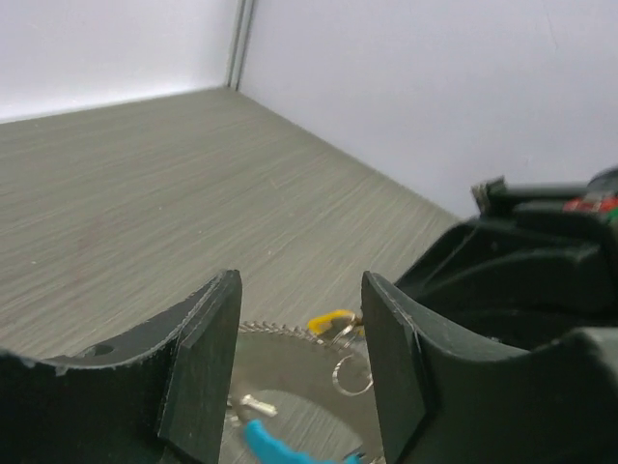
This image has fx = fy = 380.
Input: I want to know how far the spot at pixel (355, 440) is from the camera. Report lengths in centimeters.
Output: 33.0 cm
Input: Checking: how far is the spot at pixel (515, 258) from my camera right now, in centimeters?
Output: 14.9 cm
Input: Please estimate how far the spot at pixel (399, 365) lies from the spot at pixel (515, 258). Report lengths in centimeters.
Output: 8.4 cm
